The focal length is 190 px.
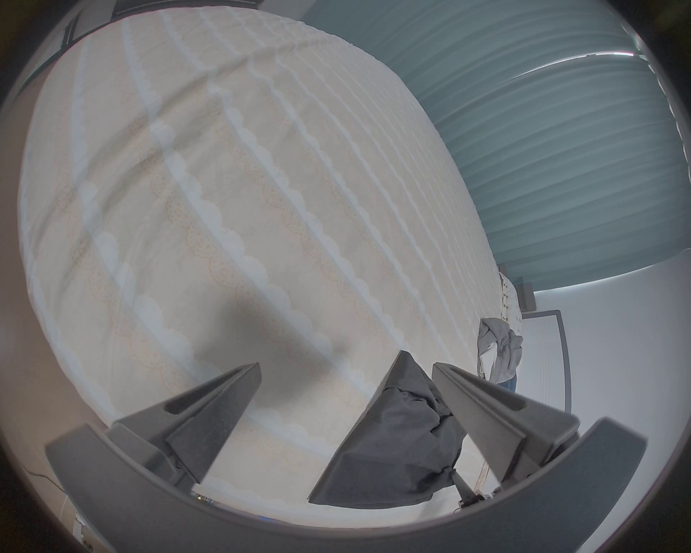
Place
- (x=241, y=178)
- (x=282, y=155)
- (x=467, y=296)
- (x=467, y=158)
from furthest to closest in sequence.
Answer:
(x=467, y=158)
(x=467, y=296)
(x=282, y=155)
(x=241, y=178)

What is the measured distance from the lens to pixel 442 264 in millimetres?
375

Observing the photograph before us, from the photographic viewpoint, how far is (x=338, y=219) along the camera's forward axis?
204 millimetres

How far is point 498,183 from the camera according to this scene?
1.04m

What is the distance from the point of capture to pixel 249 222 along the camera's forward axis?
0.14m

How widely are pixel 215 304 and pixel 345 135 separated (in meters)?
0.28

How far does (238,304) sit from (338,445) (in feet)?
0.55

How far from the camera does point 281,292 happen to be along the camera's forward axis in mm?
149

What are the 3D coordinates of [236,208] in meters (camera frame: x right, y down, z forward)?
(-0.088, -0.056, 0.135)

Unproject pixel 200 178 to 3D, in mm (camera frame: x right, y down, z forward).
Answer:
(-116, -79, 117)

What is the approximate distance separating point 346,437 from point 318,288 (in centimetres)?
15.8

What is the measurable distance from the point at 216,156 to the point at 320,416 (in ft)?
0.82

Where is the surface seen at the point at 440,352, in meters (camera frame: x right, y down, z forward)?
(0.179, 0.140, 0.309)

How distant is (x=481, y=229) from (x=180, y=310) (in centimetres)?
130.3

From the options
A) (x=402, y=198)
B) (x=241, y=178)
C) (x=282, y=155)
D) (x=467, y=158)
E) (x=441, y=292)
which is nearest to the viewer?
(x=241, y=178)

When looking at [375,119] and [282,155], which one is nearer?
[282,155]

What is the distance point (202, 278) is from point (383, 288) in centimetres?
19.2

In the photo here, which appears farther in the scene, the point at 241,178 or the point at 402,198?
the point at 402,198

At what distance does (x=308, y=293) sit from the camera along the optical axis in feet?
0.54

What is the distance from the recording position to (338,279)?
190mm

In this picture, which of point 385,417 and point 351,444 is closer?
point 351,444

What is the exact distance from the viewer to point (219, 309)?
11.6cm

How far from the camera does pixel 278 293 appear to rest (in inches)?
5.80
